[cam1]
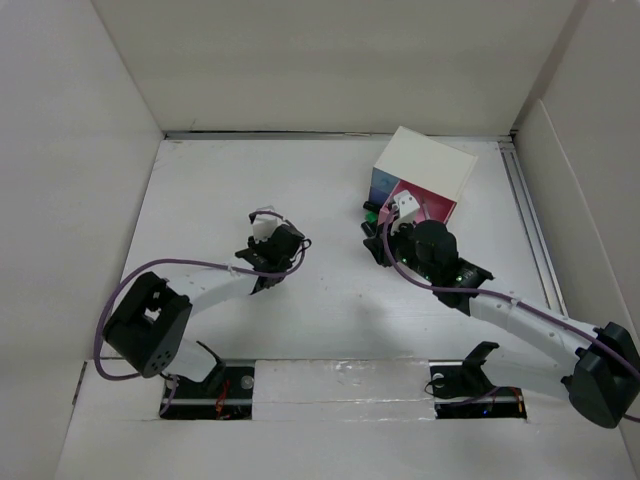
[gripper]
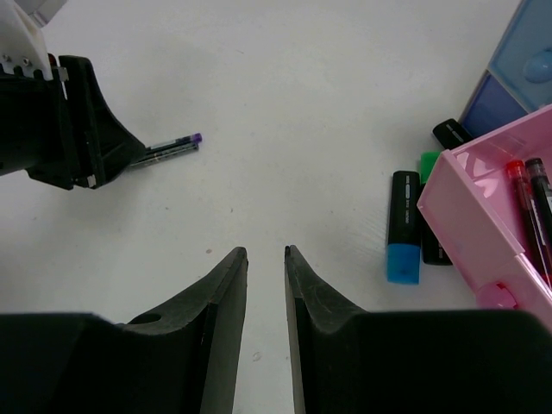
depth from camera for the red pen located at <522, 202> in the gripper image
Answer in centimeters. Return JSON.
{"value_cm": 21.6}
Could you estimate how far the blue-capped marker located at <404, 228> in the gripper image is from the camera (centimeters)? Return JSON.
{"value_cm": 29.6}
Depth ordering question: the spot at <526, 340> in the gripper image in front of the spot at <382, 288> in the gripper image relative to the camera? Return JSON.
{"value": true}
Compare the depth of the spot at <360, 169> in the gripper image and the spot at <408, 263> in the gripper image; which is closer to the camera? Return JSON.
{"value": "spot at <408, 263> in the gripper image"}
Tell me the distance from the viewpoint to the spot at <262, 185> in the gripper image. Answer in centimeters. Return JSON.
{"value_cm": 35.2}
